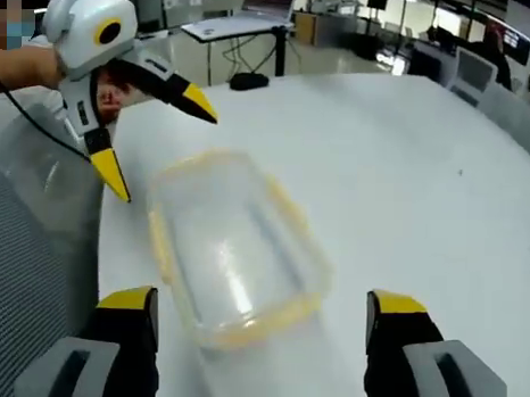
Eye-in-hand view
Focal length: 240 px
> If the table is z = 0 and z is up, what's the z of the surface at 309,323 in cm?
It's 0.0 cm up.
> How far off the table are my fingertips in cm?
The drop is 8.7 cm.
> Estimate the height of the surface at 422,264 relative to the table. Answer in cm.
Its height is 0.0 cm.
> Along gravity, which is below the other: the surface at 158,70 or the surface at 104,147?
The surface at 104,147 is lower.
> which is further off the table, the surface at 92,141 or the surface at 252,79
It's the surface at 92,141.
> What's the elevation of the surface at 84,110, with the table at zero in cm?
It's 15.1 cm up.
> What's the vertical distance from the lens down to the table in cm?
The camera is at 21.7 cm.
